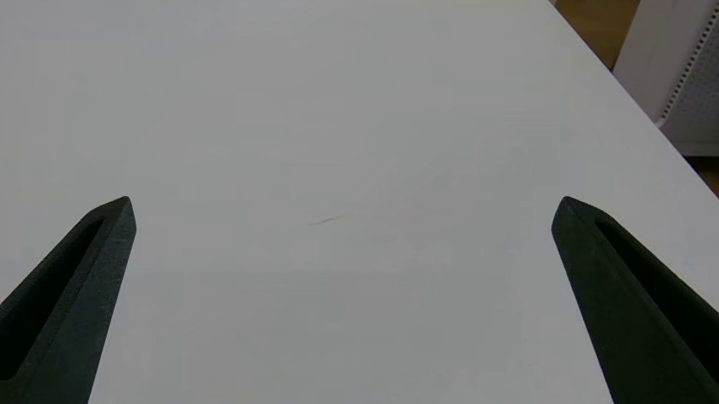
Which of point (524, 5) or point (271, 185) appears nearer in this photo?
point (271, 185)

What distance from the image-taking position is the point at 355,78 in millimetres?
443

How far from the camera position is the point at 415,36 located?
49.8 cm

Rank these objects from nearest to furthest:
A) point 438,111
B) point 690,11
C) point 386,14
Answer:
point 438,111, point 386,14, point 690,11

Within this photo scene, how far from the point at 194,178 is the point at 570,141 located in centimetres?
26.5

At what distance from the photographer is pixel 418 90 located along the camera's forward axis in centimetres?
43.8

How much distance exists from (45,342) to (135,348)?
0.198 meters

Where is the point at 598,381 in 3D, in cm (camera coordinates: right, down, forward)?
(11.5, 8.8, 27.5)

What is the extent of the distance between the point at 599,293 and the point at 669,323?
18 millimetres

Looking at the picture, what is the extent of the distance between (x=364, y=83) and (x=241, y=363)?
0.834 feet

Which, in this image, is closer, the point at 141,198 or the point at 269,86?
the point at 141,198

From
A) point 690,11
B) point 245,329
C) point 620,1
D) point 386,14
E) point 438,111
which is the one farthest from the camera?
point 620,1

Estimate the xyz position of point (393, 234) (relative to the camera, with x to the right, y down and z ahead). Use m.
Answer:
(0.019, 0.020, 0.330)

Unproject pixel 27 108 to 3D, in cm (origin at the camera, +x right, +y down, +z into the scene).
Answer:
(-25.2, -7.2, 38.7)

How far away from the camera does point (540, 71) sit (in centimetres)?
47.3

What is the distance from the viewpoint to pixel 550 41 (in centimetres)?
51.1

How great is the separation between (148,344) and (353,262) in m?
0.121

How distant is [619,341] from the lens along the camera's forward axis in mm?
108

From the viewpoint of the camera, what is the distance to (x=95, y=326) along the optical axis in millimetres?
99

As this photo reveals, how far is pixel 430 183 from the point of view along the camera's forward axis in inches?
14.33

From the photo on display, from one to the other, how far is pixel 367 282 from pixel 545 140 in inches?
7.32

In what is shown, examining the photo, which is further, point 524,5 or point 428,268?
point 524,5

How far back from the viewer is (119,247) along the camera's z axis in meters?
0.113
